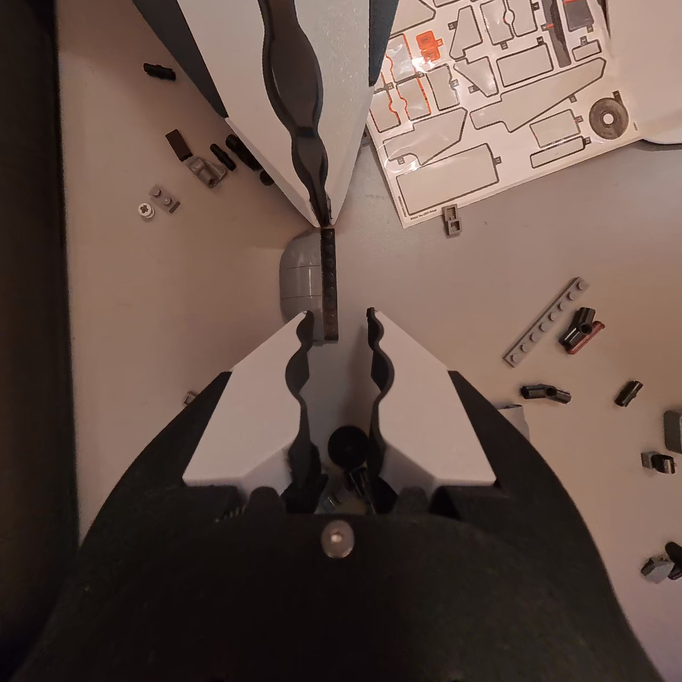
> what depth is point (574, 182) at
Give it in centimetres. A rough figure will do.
17 cm from the camera.
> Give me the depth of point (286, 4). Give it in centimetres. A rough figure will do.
17 cm.
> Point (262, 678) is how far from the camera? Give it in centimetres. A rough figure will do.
About 4 cm from the camera.
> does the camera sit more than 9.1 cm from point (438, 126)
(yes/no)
Yes.
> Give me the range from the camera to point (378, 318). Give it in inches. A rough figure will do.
Close to 5 in.
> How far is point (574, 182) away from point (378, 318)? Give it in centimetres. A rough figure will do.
Roughly 15 cm in a straight line.
